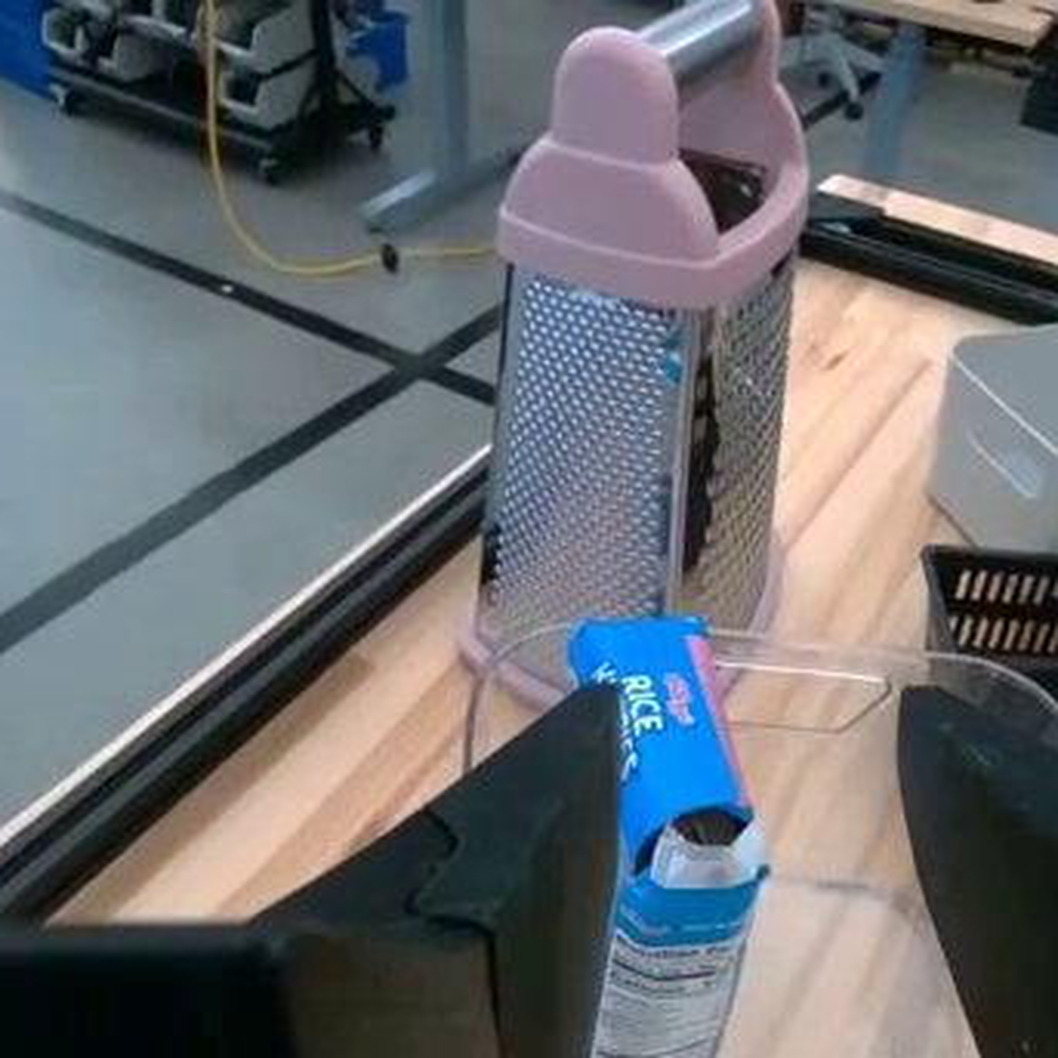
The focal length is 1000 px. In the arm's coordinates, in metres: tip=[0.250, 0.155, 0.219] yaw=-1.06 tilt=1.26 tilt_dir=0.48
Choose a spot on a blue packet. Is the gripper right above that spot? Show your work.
Blue packet: at (673, 818)
Where the gripper would land: below the picture
Error right in the picture ≈ -0.002 m
Error up in the picture ≈ 0.061 m
Picture right, in the arm's axes = (cos(yaw), sin(yaw)) = (cos(-1.06), sin(-1.06)) = (0.489, -0.872)
Picture up, in the arm's axes = (-sin(yaw), cos(yaw)) = (0.872, 0.489)
Move = error right · picture right + error up · picture up = -0.002 · (0.489, -0.872) + 0.061 · (0.872, 0.489) = (0.052, 0.032) m
New position = tip + move = (0.250, 0.155) + (0.052, 0.032) = (0.302, 0.187) m
Distance to move = √(0.052² + 0.032²) = 0.061 m
Lined up (within 0.02 m)? 0.061 ≥ 0.02, so no
